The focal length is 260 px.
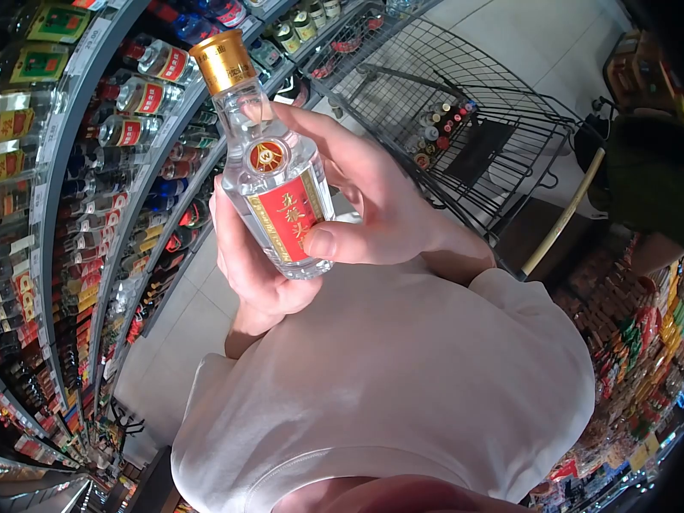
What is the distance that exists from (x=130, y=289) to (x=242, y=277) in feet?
4.298

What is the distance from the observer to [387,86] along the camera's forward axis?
0.828 metres

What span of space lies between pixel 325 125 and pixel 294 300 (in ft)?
0.444

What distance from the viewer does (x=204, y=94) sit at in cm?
51.0

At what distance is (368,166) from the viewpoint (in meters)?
0.155

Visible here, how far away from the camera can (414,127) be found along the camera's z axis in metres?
0.886

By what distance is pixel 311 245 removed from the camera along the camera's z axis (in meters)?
0.132

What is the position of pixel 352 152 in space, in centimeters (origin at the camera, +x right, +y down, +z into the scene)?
(0.7, -6.2, 14.8)

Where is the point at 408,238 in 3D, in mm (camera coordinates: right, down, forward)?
(45, -12, 174)

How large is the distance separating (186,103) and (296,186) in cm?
63.6

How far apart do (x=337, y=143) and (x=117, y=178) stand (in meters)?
0.732

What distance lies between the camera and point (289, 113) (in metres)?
0.126

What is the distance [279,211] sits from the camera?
124 millimetres

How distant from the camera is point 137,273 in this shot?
0.995 meters

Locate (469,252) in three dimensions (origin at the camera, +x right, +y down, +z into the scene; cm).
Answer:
(15.2, -0.4, 28.5)

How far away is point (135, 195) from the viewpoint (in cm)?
58.5
